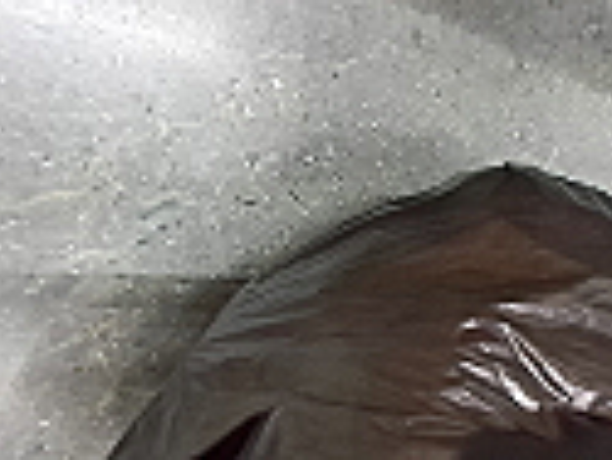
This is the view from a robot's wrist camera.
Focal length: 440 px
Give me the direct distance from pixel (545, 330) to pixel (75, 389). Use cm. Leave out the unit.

24.2

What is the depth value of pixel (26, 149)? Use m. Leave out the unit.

0.228

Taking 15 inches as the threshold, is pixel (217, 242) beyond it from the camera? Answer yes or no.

No.

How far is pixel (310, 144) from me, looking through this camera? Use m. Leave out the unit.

0.285

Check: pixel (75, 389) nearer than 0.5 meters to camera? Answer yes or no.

Yes.

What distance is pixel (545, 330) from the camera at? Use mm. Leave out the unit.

124

